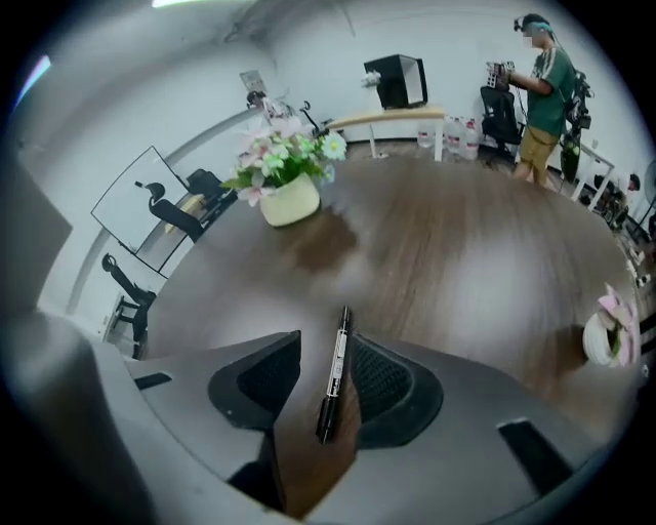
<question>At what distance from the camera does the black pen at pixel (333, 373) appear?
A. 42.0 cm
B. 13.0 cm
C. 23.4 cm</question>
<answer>B</answer>
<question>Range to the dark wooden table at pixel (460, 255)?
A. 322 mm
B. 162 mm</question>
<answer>B</answer>
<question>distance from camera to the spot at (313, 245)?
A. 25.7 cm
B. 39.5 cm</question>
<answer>A</answer>
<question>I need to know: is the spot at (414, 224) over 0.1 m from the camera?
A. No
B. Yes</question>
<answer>B</answer>
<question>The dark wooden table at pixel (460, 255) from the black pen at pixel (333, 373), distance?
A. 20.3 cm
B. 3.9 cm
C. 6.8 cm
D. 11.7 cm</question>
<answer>A</answer>
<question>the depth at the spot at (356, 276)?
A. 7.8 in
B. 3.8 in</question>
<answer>A</answer>
